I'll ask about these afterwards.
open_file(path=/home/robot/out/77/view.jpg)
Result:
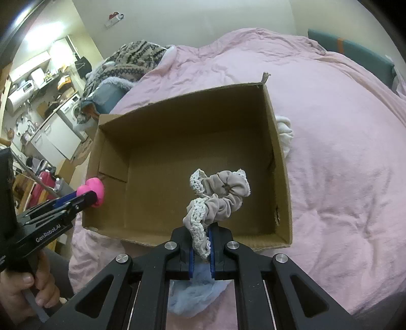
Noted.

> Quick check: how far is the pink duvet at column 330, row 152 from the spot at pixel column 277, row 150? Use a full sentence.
The real-world distance between the pink duvet at column 330, row 152 and the spot at pixel column 277, row 150 is approximately 7.6 inches.
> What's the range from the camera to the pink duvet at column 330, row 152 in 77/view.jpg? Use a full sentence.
The distance from the camera to the pink duvet at column 330, row 152 in 77/view.jpg comes out to 8.9 inches.
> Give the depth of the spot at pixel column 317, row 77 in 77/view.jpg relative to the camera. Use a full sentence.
The distance from the camera to the spot at pixel column 317, row 77 in 77/view.jpg is 16.2 inches.
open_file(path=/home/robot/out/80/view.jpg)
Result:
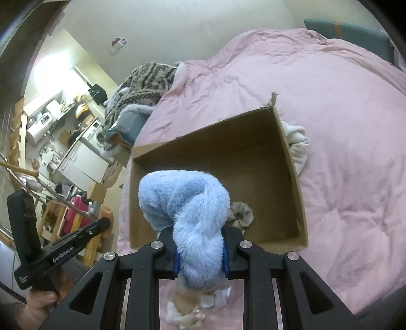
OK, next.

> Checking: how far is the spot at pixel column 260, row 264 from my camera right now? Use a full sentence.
The spot at pixel column 260, row 264 appears at a camera distance of 2.5 inches.
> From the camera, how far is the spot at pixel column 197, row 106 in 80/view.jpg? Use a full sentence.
The spot at pixel column 197, row 106 in 80/view.jpg sits 25.8 inches from the camera.
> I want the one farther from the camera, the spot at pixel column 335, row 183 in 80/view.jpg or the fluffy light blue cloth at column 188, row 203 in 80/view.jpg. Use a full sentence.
Between the spot at pixel column 335, row 183 in 80/view.jpg and the fluffy light blue cloth at column 188, row 203 in 80/view.jpg, the more distant from the lens is the spot at pixel column 335, row 183 in 80/view.jpg.
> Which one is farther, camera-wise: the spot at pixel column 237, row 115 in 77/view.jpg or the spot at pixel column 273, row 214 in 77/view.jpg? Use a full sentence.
Of the two, the spot at pixel column 237, row 115 in 77/view.jpg and the spot at pixel column 273, row 214 in 77/view.jpg, the farther is the spot at pixel column 237, row 115 in 77/view.jpg.
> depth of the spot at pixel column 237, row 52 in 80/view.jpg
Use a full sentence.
The distance from the camera to the spot at pixel column 237, row 52 in 80/view.jpg is 38.3 inches.
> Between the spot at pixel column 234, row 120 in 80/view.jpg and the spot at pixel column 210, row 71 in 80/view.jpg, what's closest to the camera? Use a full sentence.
Looking at the spot at pixel column 234, row 120 in 80/view.jpg and the spot at pixel column 210, row 71 in 80/view.jpg, what sits nearer the lens is the spot at pixel column 234, row 120 in 80/view.jpg.
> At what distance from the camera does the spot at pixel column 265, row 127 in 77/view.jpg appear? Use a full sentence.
From the look of it, the spot at pixel column 265, row 127 in 77/view.jpg is 7.9 inches from the camera.
